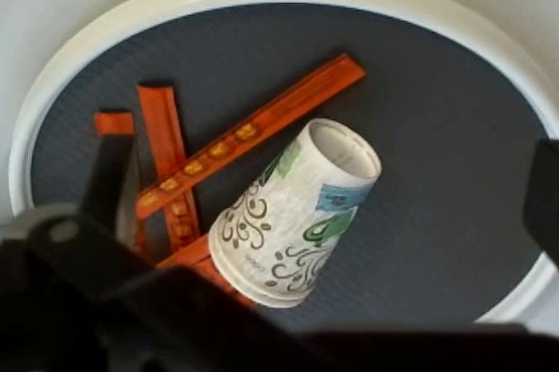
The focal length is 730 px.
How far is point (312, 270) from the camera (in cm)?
52.6
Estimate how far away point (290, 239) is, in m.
0.508
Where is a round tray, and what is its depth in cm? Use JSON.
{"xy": [224, 35], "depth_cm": 49.5}
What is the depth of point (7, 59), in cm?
55.7
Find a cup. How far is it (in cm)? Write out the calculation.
Pixel: (278, 231)
Endpoints: (253, 183), (338, 239)
Span in the image = sqrt((338 - 253)^2 + (239 - 183)^2) = 102 px
True span: about 7.1 cm
Distance = focal length * true span / span in the image = 730 * 7.1 / 102 = 50.8 cm
